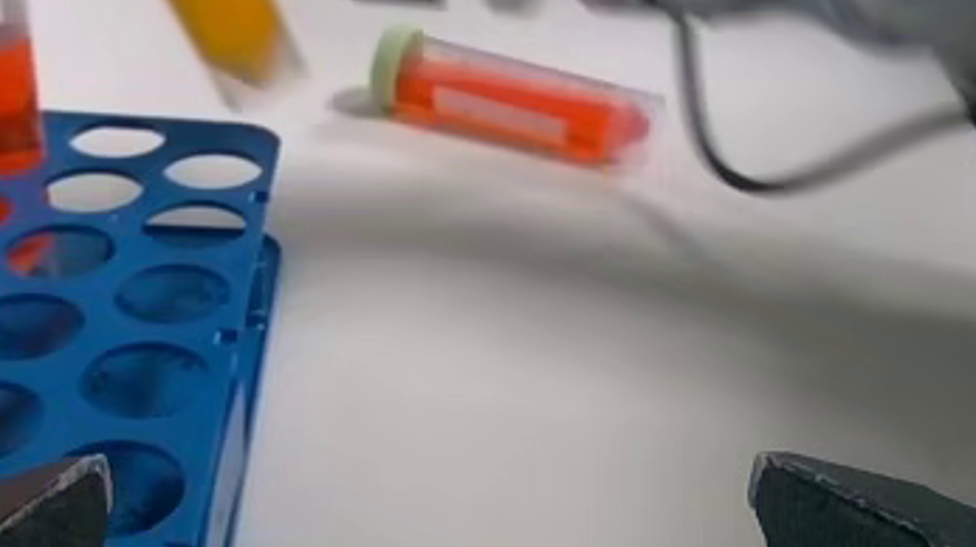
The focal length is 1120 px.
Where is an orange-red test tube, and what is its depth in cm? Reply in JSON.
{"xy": [514, 102], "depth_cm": 42.8}
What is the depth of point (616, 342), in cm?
33.6
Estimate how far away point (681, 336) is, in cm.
34.1
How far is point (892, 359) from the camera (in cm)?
33.5
